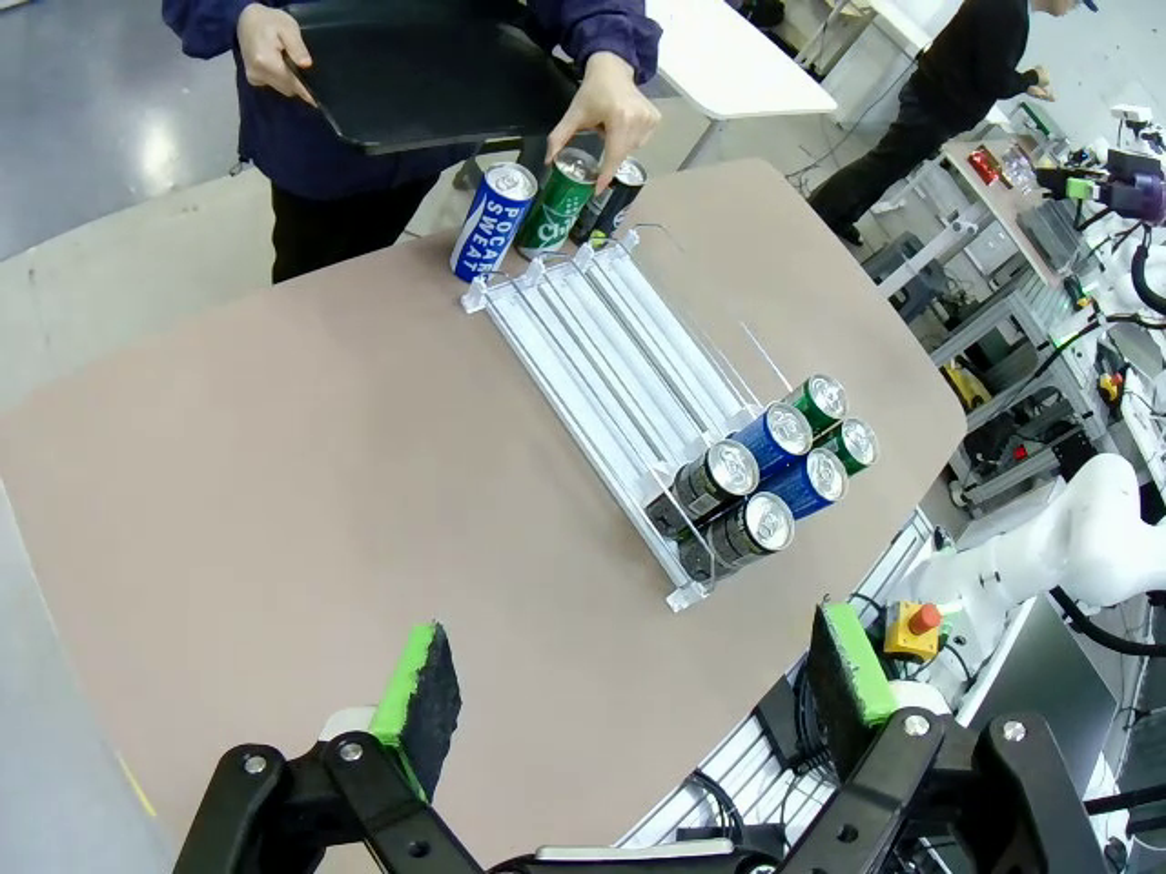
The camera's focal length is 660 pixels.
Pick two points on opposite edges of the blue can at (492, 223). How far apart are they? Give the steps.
Actual size ≈ 5.0 cm
Opposite edges: (468, 211), (514, 234)
Size in pixels = √((514 - 468)² + (234 - 211)²) = 51 px
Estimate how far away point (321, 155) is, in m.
0.76
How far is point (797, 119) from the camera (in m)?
3.28
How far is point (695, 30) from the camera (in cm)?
127.2
